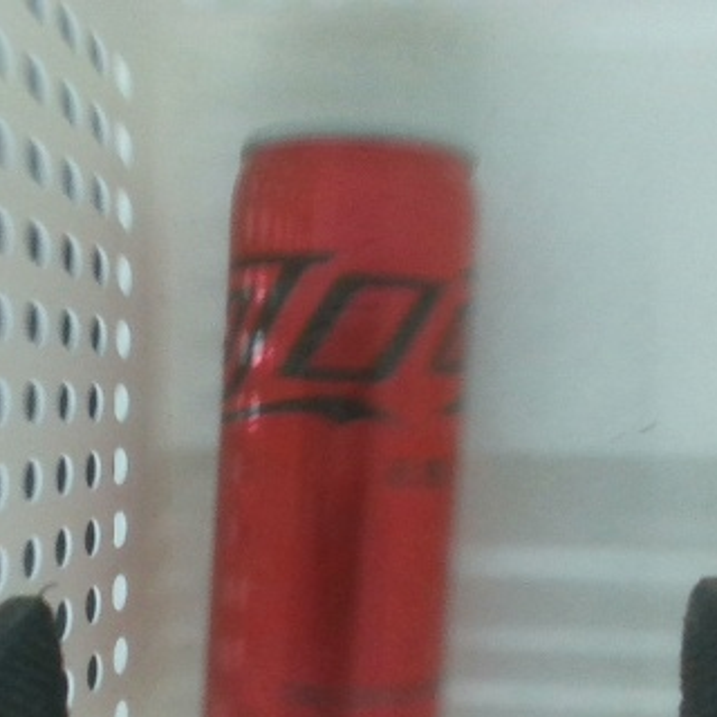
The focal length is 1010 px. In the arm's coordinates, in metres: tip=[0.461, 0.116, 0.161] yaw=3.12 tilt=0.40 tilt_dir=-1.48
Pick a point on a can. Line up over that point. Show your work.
Can: at (343, 451)
Spot straight below the gripper: (389, 546)
Offset right in the image ≈ -0.008 m
Offset up in the image ≈ 0.021 m
Image right, in the arm's axes = (cos(yaw), sin(yaw)) = (cos(3.12), sin(3.12)) = (-1.000, 0.022)
Image up, in the arm's axes = (-sin(yaw), cos(yaw)) = (-0.022, -1.000)
Move = offset right × image right + offset up × image up = -0.008 × (-1.000, 0.022) + 0.021 × (-0.022, -1.000) = (0.008, -0.021) m
New position = tip + move = (0.461, 0.116) + (0.008, -0.021) = (0.469, 0.095) m
Distance to move = √(0.008² + (-0.021)²) = 0.022 m
Lined up already (within 0.02 m)? 0.022 ≥ 0.02, so no
